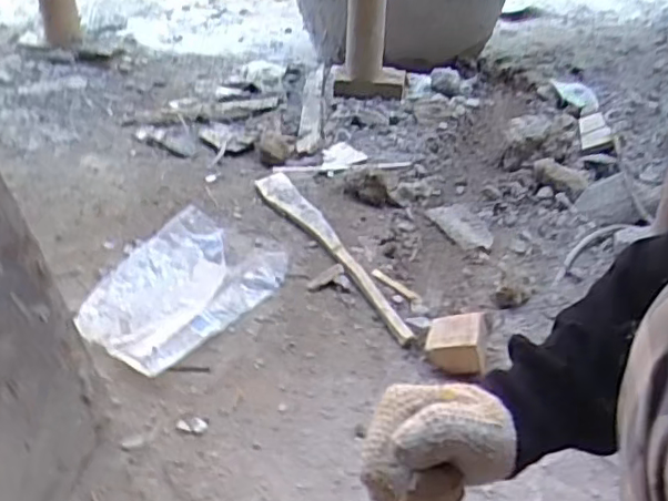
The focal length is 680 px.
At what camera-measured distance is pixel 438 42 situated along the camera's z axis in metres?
1.303

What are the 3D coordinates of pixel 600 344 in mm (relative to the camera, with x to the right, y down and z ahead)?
(155, 55, 396)

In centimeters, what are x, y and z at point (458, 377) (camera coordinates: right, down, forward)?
(13.8, 14.0, 75.2)

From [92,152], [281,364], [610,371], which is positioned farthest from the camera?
[92,152]

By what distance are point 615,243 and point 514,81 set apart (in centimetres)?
54.4

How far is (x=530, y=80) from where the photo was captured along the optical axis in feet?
4.345

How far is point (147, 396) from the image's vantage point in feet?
2.396

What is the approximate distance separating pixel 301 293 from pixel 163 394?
8.37 inches

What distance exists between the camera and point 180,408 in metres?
0.717

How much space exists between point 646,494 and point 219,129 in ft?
3.165

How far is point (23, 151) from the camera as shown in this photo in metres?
1.130

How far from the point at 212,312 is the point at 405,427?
50.6 cm

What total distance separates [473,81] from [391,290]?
0.590 m

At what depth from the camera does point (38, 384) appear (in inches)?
22.96

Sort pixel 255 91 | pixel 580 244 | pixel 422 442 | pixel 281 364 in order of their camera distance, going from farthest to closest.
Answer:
1. pixel 255 91
2. pixel 580 244
3. pixel 281 364
4. pixel 422 442

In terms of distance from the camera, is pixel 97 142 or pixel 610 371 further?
pixel 97 142

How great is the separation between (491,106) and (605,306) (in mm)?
878

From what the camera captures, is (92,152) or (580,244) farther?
(92,152)

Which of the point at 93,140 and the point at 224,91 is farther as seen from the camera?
the point at 224,91

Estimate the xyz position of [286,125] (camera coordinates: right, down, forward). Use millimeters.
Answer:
(-82, -217, 1184)

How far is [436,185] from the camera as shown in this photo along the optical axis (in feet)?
3.358

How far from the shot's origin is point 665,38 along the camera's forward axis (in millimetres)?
1551

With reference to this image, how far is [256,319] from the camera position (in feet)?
2.680
